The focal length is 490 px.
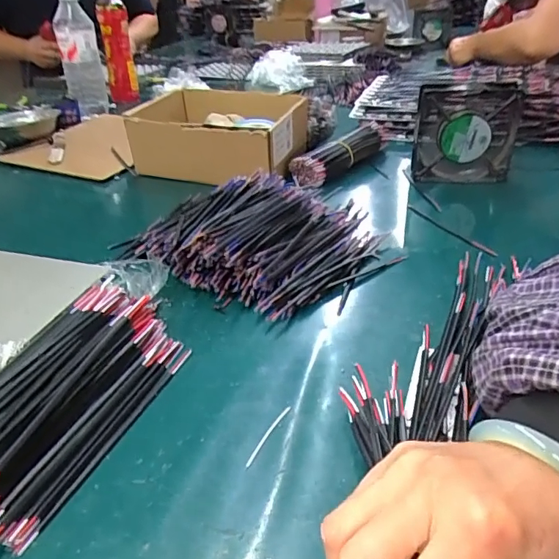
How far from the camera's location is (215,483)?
0.966 feet

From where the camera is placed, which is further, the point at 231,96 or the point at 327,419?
the point at 231,96

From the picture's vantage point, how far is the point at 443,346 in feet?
1.227

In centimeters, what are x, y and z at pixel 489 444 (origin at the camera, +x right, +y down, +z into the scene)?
(10.0, 7.9, 23.3)

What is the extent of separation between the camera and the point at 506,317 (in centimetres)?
29.8

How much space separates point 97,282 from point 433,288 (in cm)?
30.6

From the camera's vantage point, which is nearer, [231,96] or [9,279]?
[9,279]

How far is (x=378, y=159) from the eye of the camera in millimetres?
739

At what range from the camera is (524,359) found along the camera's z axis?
0.852ft

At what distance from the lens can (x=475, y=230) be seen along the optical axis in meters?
0.682

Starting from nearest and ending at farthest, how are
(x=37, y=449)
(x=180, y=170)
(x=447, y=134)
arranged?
1. (x=37, y=449)
2. (x=447, y=134)
3. (x=180, y=170)

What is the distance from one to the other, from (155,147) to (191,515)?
1.733 feet

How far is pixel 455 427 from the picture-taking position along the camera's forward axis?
12.44 inches

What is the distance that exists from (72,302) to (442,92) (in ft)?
1.631

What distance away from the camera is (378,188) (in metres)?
0.668

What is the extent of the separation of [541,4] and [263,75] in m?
0.677

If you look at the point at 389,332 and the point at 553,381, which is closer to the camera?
the point at 553,381

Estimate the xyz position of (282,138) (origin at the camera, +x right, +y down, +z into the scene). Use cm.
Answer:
(0.3, -19.2, 66.7)

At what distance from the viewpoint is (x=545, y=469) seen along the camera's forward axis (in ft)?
0.700

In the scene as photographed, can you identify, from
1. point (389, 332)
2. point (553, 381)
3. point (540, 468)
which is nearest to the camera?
point (540, 468)

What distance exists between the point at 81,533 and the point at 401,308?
296 mm

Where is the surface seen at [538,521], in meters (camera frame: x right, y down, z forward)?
(0.100, 0.093, 0.189)

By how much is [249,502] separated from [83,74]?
3.263 feet
